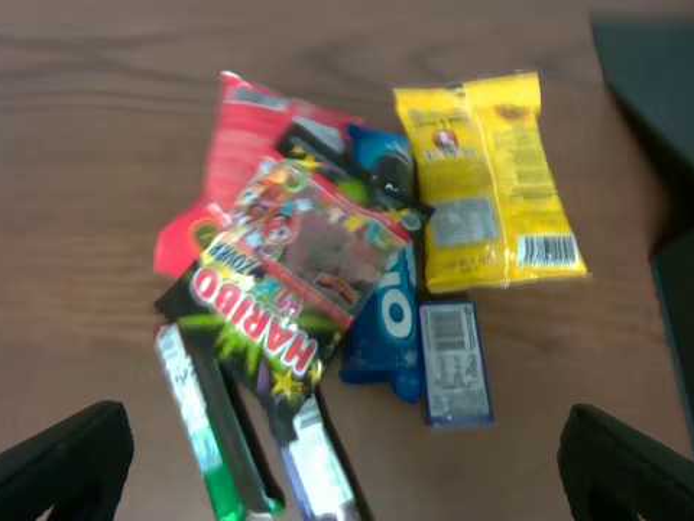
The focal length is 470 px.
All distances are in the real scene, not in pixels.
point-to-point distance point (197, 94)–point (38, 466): 14.8 in
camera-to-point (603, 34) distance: 17.0 in
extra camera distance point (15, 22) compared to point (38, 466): 13.9 in
